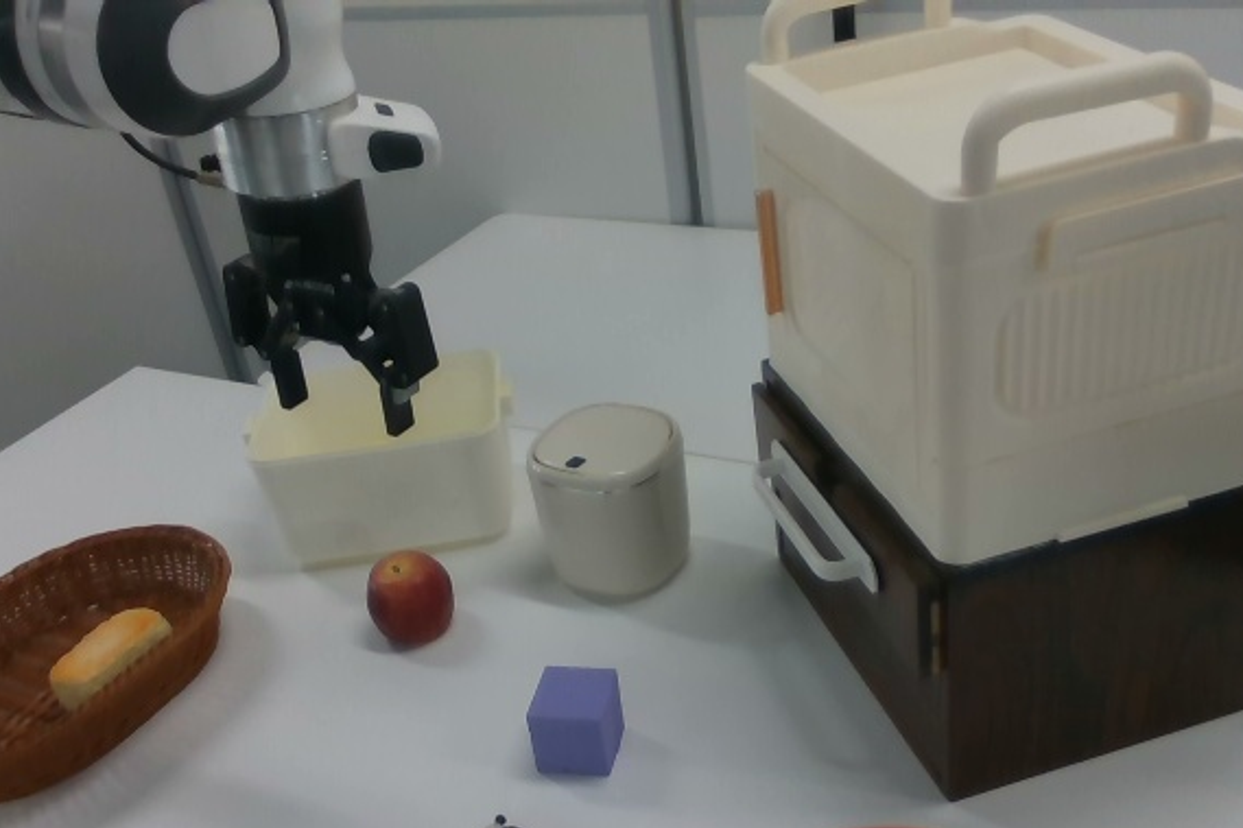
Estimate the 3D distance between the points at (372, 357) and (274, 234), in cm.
9.6
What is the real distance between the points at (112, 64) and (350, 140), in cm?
15.3
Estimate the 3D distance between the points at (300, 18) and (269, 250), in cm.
13.9
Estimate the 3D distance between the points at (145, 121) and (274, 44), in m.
0.081
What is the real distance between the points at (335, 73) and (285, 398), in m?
0.237
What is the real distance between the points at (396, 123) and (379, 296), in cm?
10.5
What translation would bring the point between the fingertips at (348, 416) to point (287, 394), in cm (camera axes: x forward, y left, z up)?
0.6, 4.3, 1.5
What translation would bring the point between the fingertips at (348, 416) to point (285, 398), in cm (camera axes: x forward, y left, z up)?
0.5, 4.4, 1.2
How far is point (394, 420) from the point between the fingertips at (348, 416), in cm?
5.2
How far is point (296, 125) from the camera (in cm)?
75.0
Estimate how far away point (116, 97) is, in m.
0.655
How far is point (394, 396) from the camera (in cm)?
85.8
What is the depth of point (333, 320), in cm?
83.1
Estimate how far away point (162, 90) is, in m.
0.658
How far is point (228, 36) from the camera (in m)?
0.673
